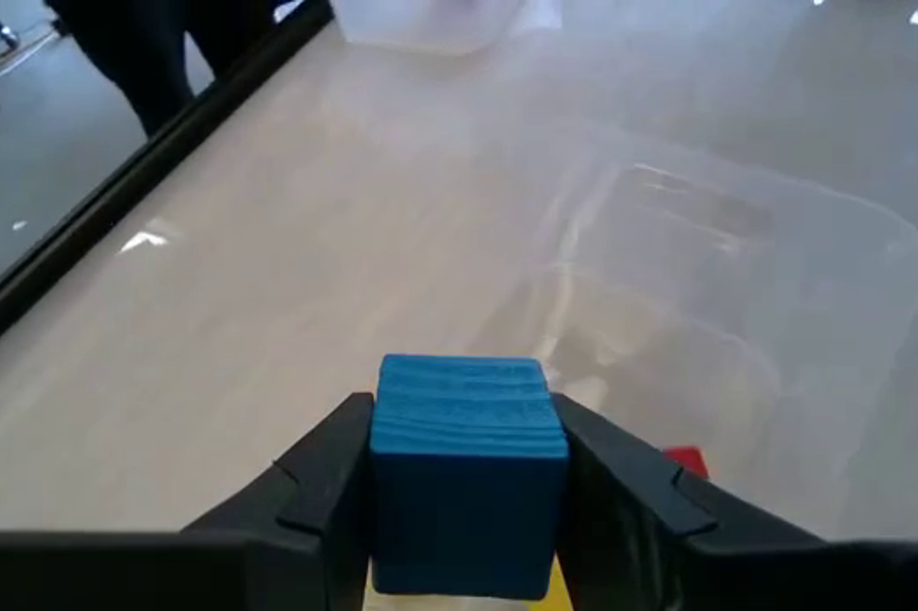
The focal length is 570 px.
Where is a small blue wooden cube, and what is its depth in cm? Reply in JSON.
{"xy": [462, 462], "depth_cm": 8.1}
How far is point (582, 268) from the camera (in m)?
0.284
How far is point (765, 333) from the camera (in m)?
0.247
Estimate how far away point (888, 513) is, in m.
0.201
